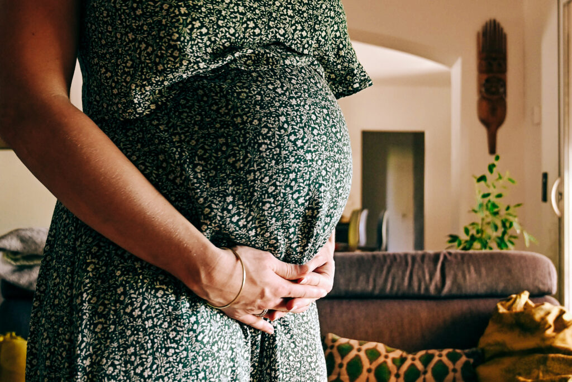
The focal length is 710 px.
The estimated depth of the carved wooden sculpture from the camera is three hundred thirteen centimetres.
The gold bracelet appears at a camera distance of ninety-one centimetres.
The surface at [361, 290] has a depth from the camera of two hundred three centimetres.
Relative to the camera, the surface at [68, 121] sits at a depth of eighty-eight centimetres.
Relative to the camera, the surface at [551, 326] is deeper than the surface at [169, 28] by eighty-six centimetres.
